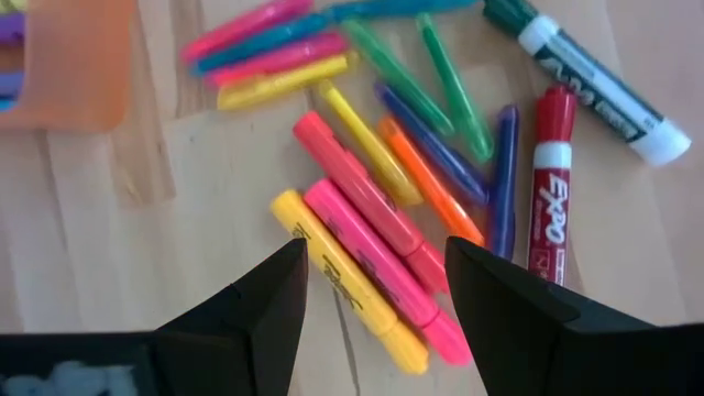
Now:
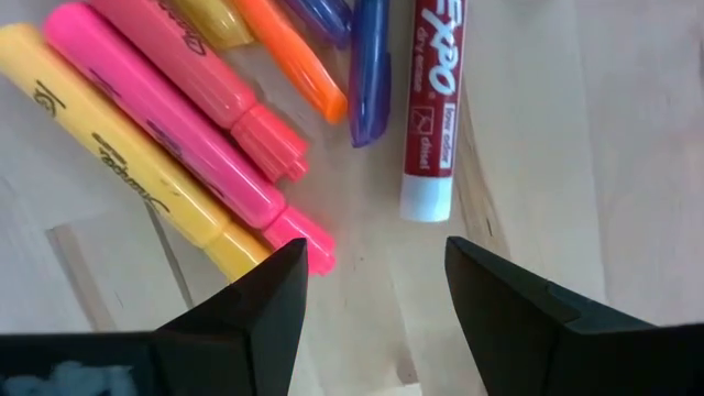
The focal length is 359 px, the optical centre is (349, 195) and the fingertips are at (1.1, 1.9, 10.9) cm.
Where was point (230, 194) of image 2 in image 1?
[402, 299]
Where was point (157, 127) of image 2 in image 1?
[362, 253]
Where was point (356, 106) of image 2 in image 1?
[492, 245]
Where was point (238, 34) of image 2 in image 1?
[414, 197]
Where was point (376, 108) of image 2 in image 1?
[506, 248]
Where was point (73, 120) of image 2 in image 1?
[312, 246]
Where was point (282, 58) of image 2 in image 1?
[442, 212]
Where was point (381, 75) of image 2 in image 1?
[509, 227]
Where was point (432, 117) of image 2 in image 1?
[548, 257]
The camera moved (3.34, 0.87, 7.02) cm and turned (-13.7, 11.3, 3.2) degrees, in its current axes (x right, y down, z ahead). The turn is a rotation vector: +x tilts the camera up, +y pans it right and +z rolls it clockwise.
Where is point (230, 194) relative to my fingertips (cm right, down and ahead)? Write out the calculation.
Match in image 1: (402, 299)
Lens distortion: small
With the camera's turn undone = (402, 299) rotated by (13.7, -11.3, -3.2) degrees = (333, 209)
Shift in x = 333 - 230 = 103 px
Pixels from centre = 333 - 349 = -16 px
Depth = (focal length * move right - pixels from centre * move ahead) / shift = (359 * 3.34 - (-16) * 7.02) / 103 = (1199.06 - (-112.32)) / 103 = 1311.38 / 103 = 12.7 cm
Right of the camera = (x - centre x) * depth / focal length = (230 - 349) * 12.7 / 359 = -4.2 cm
Down from the camera = (y - centre y) * depth / focal length = (194 - 195) * 12.7 / 359 = 0.0 cm
From the fingertips = (right, down, depth) - fingertips = (-4.2, 0.0, 12.7) - (1.1, 1.9, 10.9) = (-5.3, -1.9, 1.8) cm
Between the fingers? no
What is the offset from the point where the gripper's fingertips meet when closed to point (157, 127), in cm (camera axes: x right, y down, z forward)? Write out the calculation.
Match in image 1: (362, 253)
Lens distortion: small
With the camera's turn undone = (362, 253) rotated by (13.7, -11.3, -3.2) degrees = (291, 168)
Shift in x = 291 - 157 = 134 px
Pixels from centre = 291 - 349 = -58 px
Depth = (focal length * move right - pixels from centre * move ahead) / shift = (359 * 3.34 - (-58) * 7.02) / 134 = (1199.06 - (-407.16)) / 134 = 1606.22 / 134 = 12.0 cm
Right of the camera = (x - centre x) * depth / focal length = (157 - 349) * 12.0 / 359 = -6.4 cm
Down from the camera = (y - centre y) * depth / focal length = (127 - 195) * 12.0 / 359 = -2.3 cm
From the fingertips = (right, down, depth) - fingertips = (-6.4, -2.3, 12.0) - (1.1, 1.9, 10.9) = (-7.5, -4.2, 1.1) cm
Between the fingers? no
